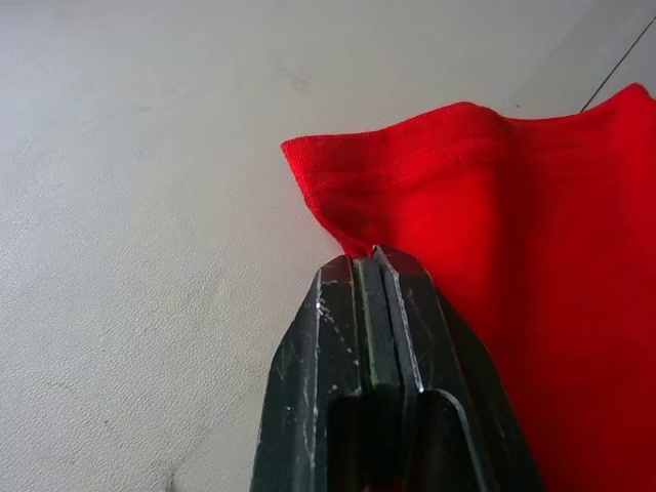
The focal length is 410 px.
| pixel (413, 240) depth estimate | 10.5 cm. |
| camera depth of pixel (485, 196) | 10.6 cm. |
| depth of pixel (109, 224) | 12.0 cm. |
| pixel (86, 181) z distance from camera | 13.1 cm. |
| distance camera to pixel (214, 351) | 9.7 cm. |
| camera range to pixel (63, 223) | 12.1 cm. |
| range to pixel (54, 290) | 10.8 cm. |
